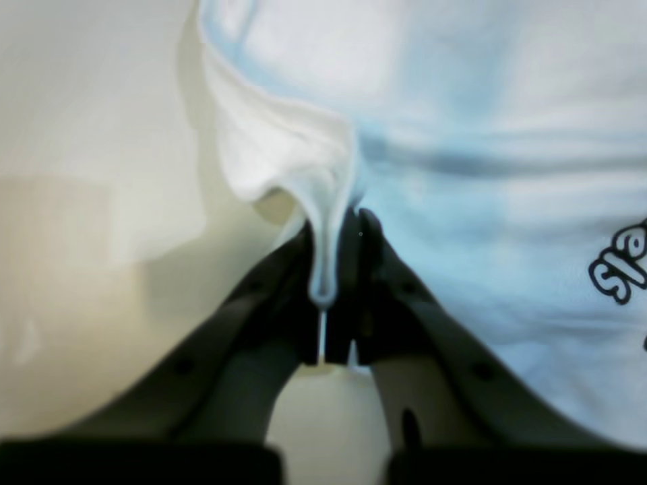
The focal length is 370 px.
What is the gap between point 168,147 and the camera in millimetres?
135

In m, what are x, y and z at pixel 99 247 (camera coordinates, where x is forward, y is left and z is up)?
(0.136, 0.080, -0.002)

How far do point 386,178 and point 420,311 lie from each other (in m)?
0.07

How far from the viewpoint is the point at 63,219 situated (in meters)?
0.13

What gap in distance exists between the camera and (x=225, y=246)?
142 millimetres

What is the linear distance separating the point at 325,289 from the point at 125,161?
0.09 meters

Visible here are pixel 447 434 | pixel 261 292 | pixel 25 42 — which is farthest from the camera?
pixel 25 42

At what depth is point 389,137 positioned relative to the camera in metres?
0.13

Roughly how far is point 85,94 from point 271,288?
0.10 metres

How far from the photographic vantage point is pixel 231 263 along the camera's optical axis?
0.14 metres

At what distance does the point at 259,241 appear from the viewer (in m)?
0.14

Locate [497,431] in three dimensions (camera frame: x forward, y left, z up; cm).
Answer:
(5.0, -2.4, -2.7)

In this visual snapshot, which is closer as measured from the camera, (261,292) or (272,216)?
(261,292)

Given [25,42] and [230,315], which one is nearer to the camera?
[230,315]

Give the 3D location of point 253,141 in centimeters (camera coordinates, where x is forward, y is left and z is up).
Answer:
(12.6, 2.3, 3.4)

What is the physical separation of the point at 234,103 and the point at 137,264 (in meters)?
0.07

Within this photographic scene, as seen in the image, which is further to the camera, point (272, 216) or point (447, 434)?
point (272, 216)

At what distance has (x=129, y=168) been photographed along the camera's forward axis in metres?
0.13

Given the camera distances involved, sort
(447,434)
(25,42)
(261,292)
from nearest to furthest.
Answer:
(447,434), (261,292), (25,42)

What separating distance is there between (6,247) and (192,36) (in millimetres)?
97

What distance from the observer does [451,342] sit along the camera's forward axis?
69 millimetres

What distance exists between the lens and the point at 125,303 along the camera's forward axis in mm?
141
